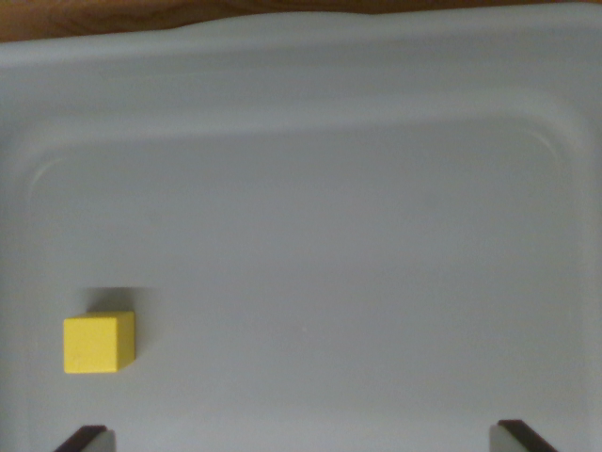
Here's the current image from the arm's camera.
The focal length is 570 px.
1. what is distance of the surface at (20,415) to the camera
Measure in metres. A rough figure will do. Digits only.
0.51
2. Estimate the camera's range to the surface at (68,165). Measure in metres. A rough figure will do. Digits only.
0.51
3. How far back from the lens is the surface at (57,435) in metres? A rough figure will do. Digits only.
0.51
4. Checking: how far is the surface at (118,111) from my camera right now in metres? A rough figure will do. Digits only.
0.51
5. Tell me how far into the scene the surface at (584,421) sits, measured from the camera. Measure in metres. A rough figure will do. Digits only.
0.49
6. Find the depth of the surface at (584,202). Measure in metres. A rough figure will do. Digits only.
0.49
